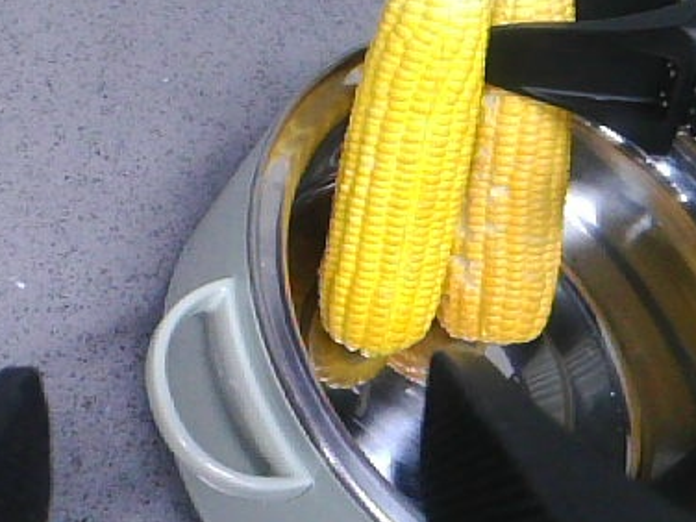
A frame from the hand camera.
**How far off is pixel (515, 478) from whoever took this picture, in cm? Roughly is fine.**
The range from the camera to pixel (515, 478) is 9 cm.

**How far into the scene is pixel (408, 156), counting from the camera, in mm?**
Looking through the camera, pixel (408, 156) is about 330 mm away.

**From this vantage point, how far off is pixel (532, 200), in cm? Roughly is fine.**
From the lens, pixel (532, 200) is about 38 cm away.

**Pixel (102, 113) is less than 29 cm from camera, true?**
No.

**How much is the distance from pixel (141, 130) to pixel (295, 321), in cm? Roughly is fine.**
distance from pixel (141, 130) to pixel (295, 321) is roughly 21 cm

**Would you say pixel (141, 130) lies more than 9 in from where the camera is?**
Yes.

